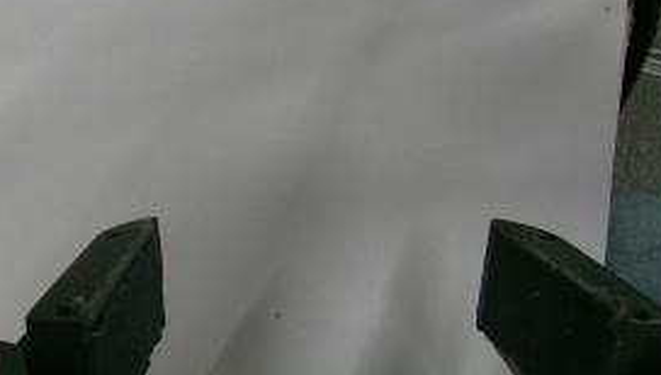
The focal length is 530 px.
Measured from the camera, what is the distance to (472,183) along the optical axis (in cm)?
16.5

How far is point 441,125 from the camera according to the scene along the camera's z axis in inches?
7.05

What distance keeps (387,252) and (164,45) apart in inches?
4.46

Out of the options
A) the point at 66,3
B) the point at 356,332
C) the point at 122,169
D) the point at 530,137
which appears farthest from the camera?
the point at 66,3

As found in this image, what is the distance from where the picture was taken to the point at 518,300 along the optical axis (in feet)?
0.296

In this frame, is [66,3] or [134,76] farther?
[66,3]

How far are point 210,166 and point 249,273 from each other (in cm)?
3.9

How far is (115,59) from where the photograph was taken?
0.186 meters

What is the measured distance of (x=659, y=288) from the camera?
23.4cm

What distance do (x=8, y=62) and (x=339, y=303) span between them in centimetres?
14.6

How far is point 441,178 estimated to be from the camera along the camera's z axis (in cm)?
16.6

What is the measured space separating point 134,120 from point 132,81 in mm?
19

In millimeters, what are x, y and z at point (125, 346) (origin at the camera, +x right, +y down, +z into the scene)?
(-30, 23, 73)

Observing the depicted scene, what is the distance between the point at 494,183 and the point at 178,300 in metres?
0.100

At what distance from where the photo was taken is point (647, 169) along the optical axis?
104.0 cm

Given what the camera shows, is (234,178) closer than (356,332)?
No

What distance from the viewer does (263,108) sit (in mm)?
177

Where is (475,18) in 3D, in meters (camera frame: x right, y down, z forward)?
(0.055, -0.065, 0.215)

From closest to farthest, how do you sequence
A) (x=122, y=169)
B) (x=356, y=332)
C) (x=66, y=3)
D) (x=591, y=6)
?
(x=356, y=332) → (x=122, y=169) → (x=66, y=3) → (x=591, y=6)

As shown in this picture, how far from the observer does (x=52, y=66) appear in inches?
7.14

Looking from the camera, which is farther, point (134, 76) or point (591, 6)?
point (591, 6)

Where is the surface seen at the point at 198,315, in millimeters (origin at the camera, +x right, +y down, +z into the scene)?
(-34, 33, 131)

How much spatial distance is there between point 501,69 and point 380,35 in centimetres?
4.5
